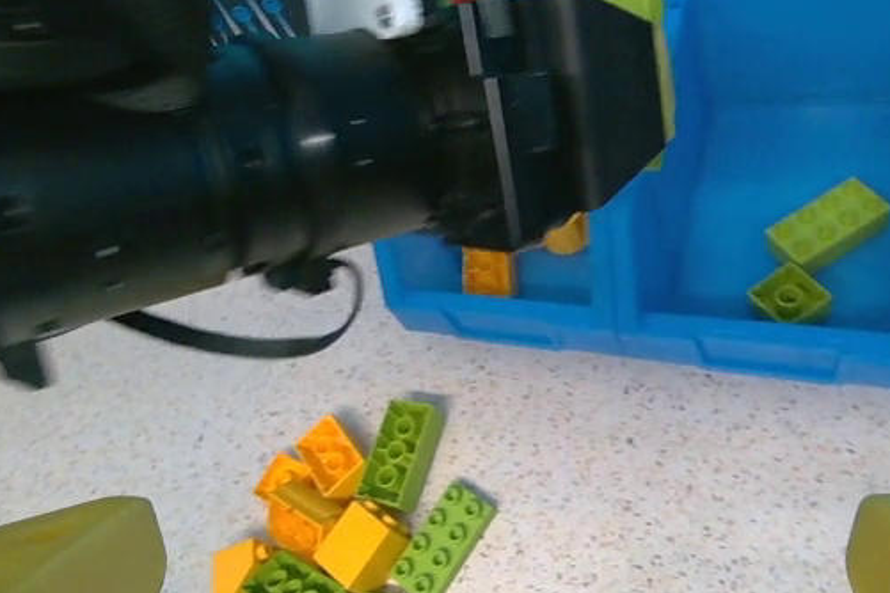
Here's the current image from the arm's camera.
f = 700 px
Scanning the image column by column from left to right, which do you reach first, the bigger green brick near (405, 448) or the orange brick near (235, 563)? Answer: the orange brick
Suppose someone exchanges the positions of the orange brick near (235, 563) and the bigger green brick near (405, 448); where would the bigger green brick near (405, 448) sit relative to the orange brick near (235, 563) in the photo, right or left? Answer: left
